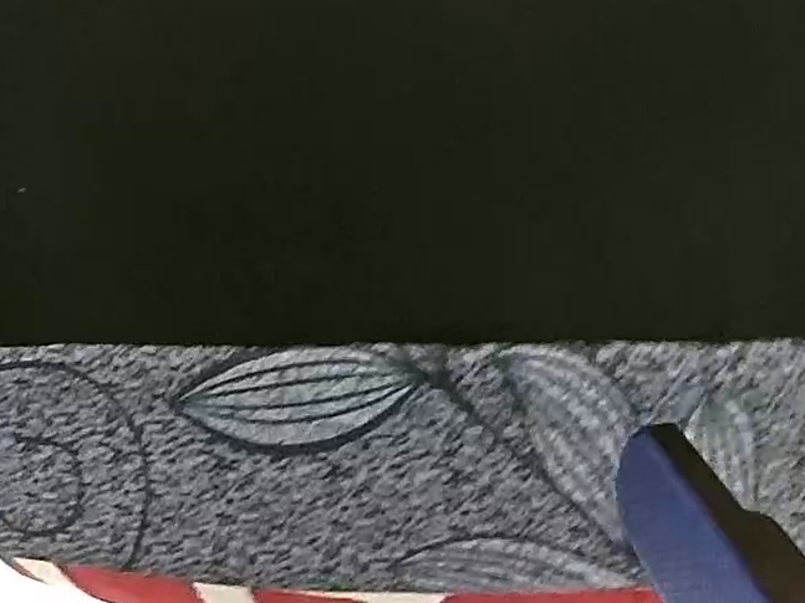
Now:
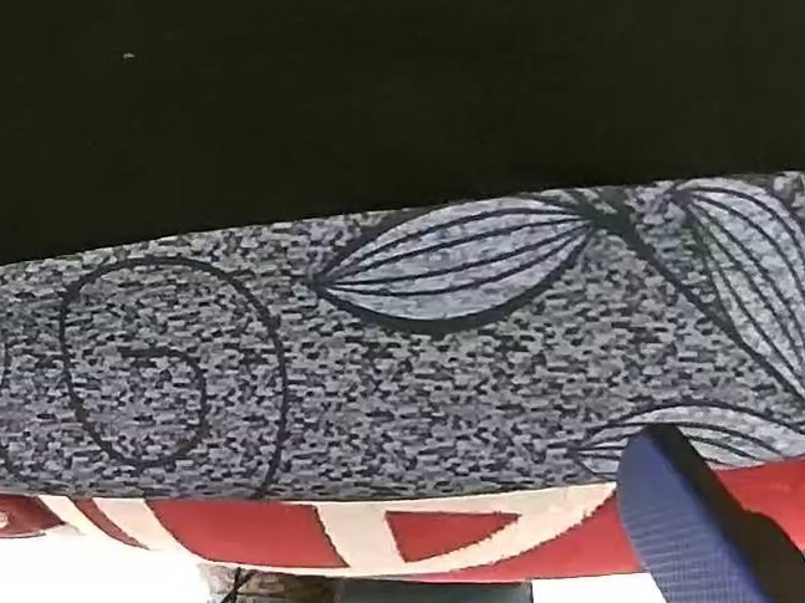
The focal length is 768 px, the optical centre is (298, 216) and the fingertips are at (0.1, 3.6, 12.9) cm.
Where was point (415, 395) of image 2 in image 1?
[256, 504]
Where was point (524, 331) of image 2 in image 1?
[351, 462]
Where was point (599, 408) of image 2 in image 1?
[418, 532]
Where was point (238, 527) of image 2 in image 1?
[126, 587]
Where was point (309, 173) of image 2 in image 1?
[182, 303]
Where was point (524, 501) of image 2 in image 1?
[362, 596]
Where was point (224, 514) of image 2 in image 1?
[110, 577]
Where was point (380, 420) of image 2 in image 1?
[226, 522]
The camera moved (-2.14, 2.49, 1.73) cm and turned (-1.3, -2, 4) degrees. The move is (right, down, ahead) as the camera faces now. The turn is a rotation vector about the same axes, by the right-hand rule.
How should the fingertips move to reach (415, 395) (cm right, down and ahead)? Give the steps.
In image 1: (256, 504)
Lens distortion: small
With the camera's turn undone = (256, 504) rotated by (1.3, 2, -4) degrees = (302, 485)
Parallax in x = 302 - 415 = -113 px
Pixels from centre = 302 - 298 = 4 px
Depth = (focal length * move right - pixels from centre * move ahead) / parallax = (768 * (-2.14) - 4 * 1.73) / (-113) = (-1643.52 - 6.92) / (-113) = -1650.44 / (-113) = 14.6 cm
Right of the camera = (x - centre x) * depth / focal length = (415 - 298) * 14.6 / 768 = 2.2 cm
Down from the camera = (y - centre y) * depth / focal length = (395 - 216) * 14.6 / 768 = 3.4 cm
Offset = (right, down, depth) - fingertips = (2.2, 3.4, 14.6) - (0.1, 3.6, 12.9) = (2.1, -0.2, 1.7) cm
If I closed now, would that point be between the fingertips? no
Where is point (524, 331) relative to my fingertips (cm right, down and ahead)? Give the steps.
In image 1: (351, 462)
Lens distortion: small
With the camera's turn undone = (351, 462) rotated by (1.3, 2, -4) degrees = (394, 439)
Parallax in x = 394 - 524 = -130 px
Pixels from centre = 394 - 298 = 96 px
Depth = (focal length * move right - pixels from centre * move ahead) / parallax = (768 * (-2.14) - 96 * 1.73) / (-130) = (-1643.52 - 166.08) / (-130) = -1809.6 / (-130) = 13.9 cm
Right of the camera: about 4.2 cm
Down from the camera: about 2.2 cm
Offset = (right, down, depth) - fingertips = (4.2, 2.2, 13.9) - (0.1, 3.6, 12.9) = (4.1, -1.4, 1.0) cm
If I closed now, would that point be between the fingertips? maybe
